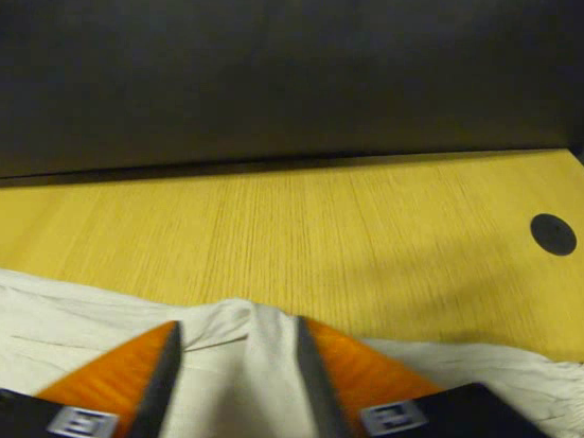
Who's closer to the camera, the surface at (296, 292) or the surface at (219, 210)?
the surface at (296, 292)
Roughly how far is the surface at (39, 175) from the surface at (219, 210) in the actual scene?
24.7 centimetres
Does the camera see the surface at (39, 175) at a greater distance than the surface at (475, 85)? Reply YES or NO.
YES
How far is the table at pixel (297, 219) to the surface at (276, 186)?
5.1 centimetres
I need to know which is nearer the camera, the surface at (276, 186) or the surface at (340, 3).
the surface at (340, 3)
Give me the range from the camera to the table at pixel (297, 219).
28.5 centimetres
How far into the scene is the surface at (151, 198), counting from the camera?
30.3 centimetres
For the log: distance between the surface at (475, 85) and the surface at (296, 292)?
25.0 centimetres
